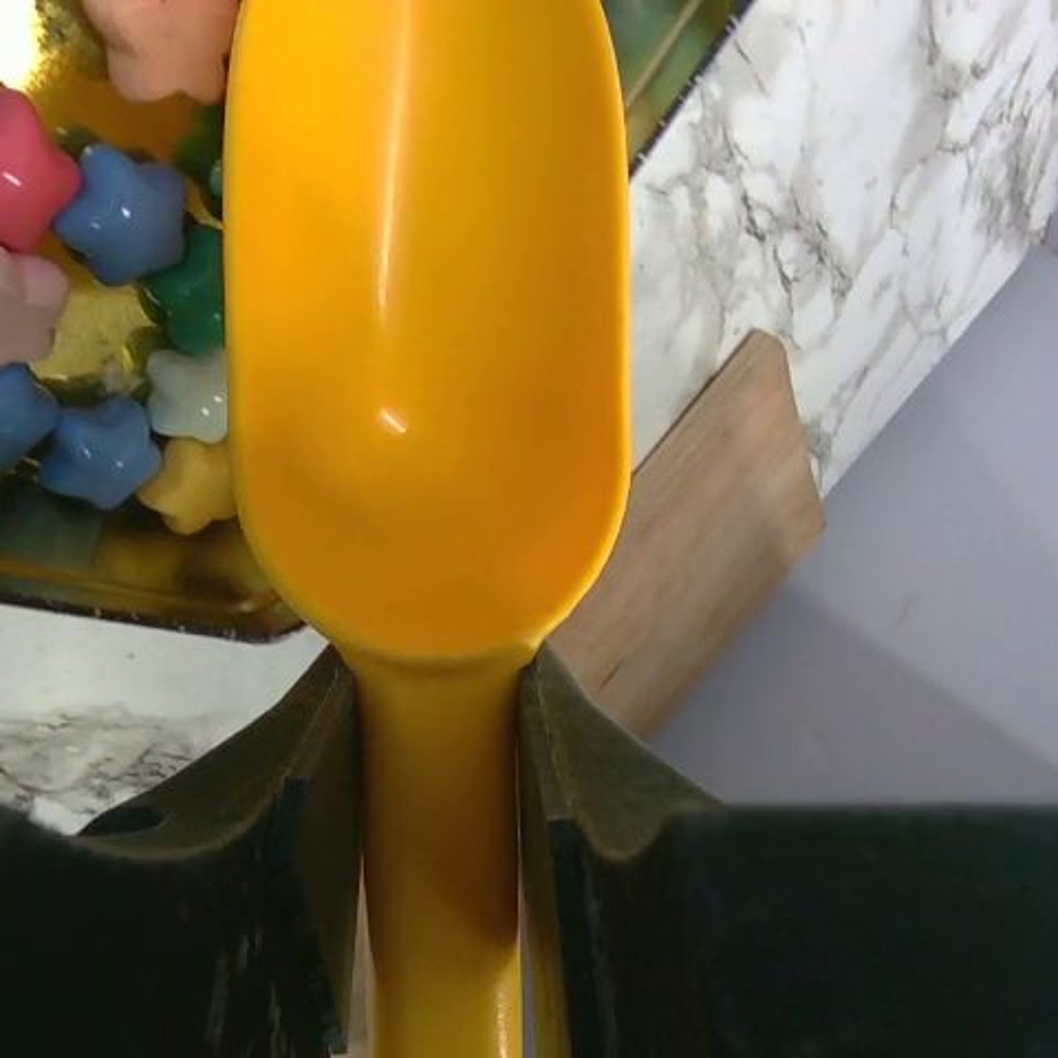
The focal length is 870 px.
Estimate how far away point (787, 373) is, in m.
0.367
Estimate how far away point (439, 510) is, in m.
0.137
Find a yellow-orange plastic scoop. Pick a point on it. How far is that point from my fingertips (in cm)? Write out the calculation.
Where the fingertips would meet: at (449, 649), depth ≈ 14.9 cm
Yellow-orange plastic scoop: at (428, 155), depth ≈ 13.7 cm
Ahead = object depth − fingertip depth = 13.7 − 14.9 = -1.2 cm
Right of the fingertips ≈ -0.3 cm
Down from the fingertips ≈ -8.0 cm
Straight-line distance = √(ahead² + right² + down²) = √((-1.2)² + (-0.3)² + (-8.0)²) = 8.1 cm
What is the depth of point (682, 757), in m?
0.547
